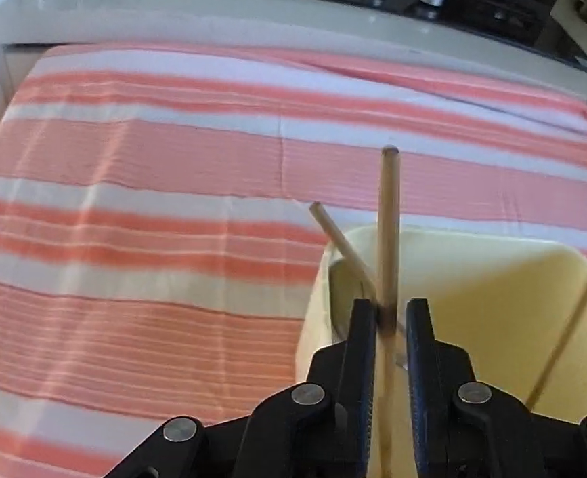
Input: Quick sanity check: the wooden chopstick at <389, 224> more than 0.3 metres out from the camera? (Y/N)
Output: N
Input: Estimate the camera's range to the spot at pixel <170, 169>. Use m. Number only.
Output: 0.360
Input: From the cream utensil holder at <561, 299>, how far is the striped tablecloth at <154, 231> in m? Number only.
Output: 0.293
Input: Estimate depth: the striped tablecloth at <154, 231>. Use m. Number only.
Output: 0.322
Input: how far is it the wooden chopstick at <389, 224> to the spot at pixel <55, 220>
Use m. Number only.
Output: 0.299
